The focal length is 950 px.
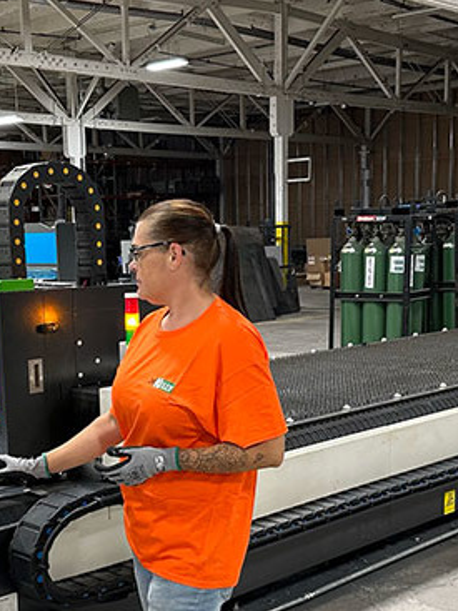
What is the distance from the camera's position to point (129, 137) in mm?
24803

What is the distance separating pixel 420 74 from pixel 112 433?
19483mm

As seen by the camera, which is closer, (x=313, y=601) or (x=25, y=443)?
(x=25, y=443)

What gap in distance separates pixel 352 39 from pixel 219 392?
1369 centimetres

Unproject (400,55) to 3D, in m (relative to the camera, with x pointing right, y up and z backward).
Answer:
(2.87, 4.17, -16.58)

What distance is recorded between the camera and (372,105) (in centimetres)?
1713

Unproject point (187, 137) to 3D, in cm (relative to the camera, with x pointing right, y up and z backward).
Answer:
(-112, 445, -2580)

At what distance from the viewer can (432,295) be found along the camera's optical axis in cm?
1013

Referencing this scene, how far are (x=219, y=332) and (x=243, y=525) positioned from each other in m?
0.43

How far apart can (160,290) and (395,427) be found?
8.13 feet

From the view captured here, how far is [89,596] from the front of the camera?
9.38 feet

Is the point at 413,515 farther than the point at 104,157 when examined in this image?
No

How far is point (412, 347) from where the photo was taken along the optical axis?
6.60 meters

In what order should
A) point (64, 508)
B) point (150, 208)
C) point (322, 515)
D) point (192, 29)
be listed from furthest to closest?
1. point (192, 29)
2. point (322, 515)
3. point (64, 508)
4. point (150, 208)

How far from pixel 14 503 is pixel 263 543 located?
41.2 inches

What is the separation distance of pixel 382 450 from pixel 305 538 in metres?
0.75

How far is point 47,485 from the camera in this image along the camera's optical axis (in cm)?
299

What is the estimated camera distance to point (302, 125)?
22.4 metres

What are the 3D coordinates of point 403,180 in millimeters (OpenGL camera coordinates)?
(4000, 2839, -22383)

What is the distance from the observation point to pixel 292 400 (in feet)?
15.0

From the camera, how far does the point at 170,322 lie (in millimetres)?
2150

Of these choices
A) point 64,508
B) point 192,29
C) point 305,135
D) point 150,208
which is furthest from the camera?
point 305,135

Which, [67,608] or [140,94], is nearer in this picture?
[67,608]
